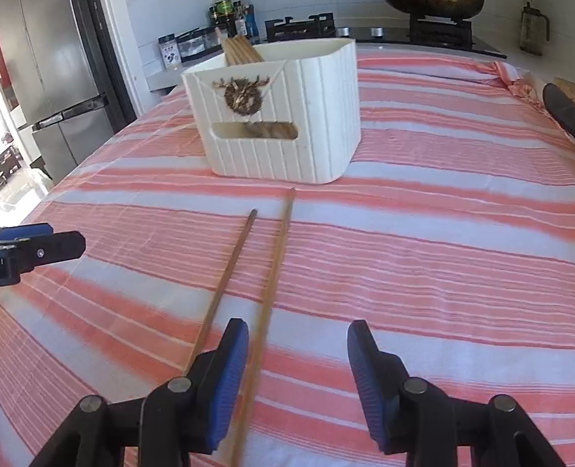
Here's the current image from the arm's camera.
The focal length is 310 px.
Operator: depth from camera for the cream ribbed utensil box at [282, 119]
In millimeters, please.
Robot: 261 millimeters
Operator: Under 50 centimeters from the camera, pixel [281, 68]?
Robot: yep
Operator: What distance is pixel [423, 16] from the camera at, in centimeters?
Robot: 63.7 centimeters
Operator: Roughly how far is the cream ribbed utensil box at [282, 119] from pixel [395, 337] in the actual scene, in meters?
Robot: 0.200 meters
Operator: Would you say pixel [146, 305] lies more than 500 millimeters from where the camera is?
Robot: nope
